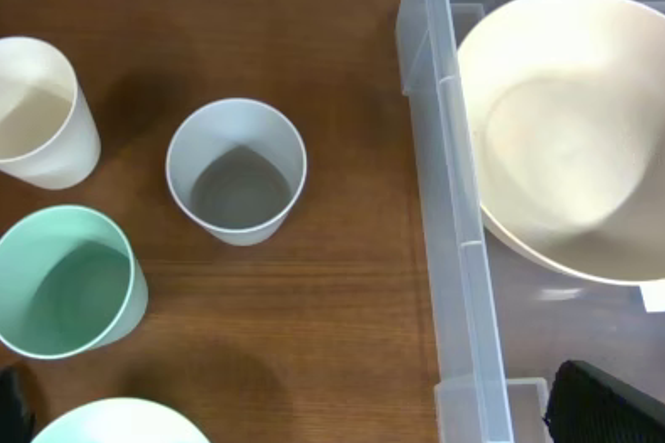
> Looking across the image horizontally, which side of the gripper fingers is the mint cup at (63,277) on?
left
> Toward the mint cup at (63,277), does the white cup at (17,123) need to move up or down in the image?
down
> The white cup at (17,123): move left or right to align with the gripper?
right
